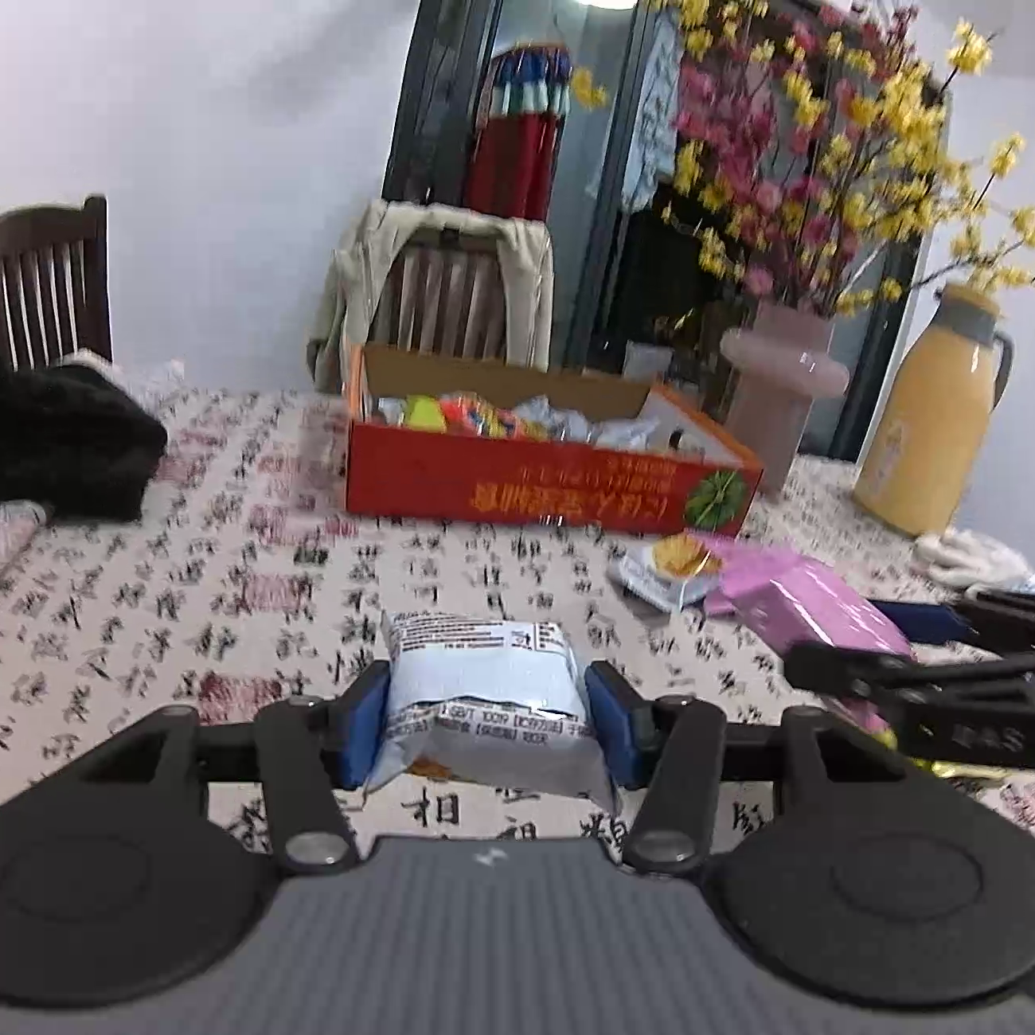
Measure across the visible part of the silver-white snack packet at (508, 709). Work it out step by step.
Real size ~ 4.4 cm
Edges: (386, 702), (590, 715)
Apparent size = sqrt((590 - 386)**2 + (715 - 702)**2) = 204 px
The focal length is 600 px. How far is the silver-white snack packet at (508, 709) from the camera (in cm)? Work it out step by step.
Distance from the camera = focal length * real size / apparent size = 600 * 4.4 / 204 = 12.9 cm
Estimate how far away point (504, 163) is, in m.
1.248
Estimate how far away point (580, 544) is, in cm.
43.1
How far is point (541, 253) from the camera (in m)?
1.254
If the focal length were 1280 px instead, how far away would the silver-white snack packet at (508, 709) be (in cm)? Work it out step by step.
Distance from the camera = focal length * real size / apparent size = 1280 * 4.4 / 204 = 27.6 cm
